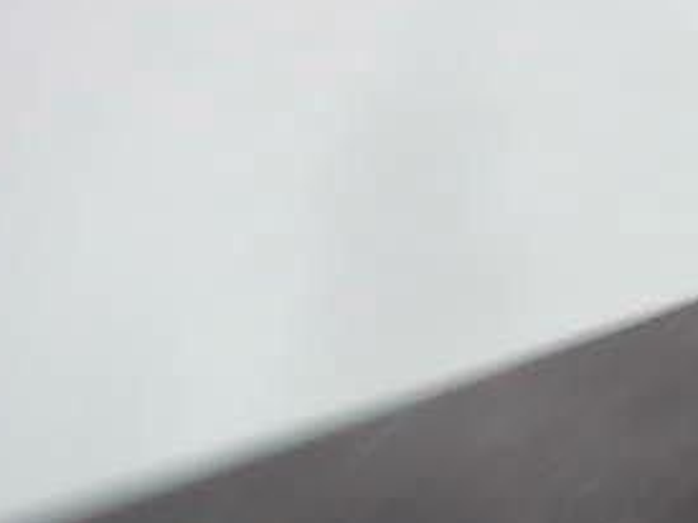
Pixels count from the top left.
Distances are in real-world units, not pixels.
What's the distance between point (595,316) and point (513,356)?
It comes to 7.3 cm.
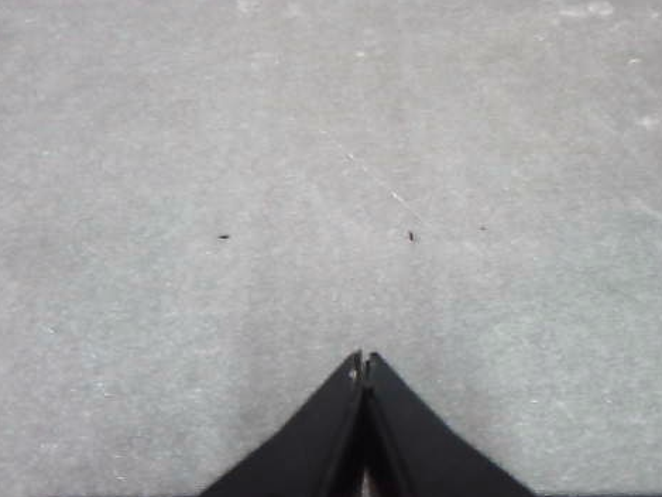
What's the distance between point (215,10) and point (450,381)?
It comes to 26.8 cm.
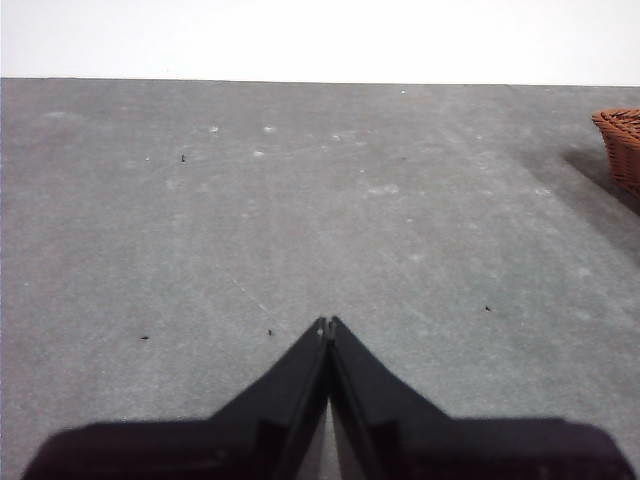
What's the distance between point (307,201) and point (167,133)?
It comes to 20.8 cm.
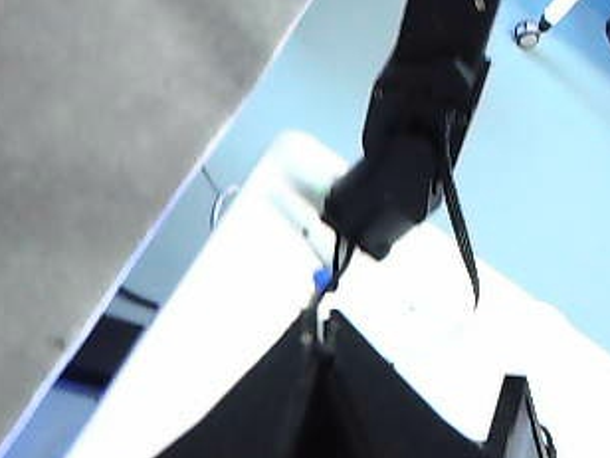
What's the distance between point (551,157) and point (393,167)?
It comes to 172.6 cm.
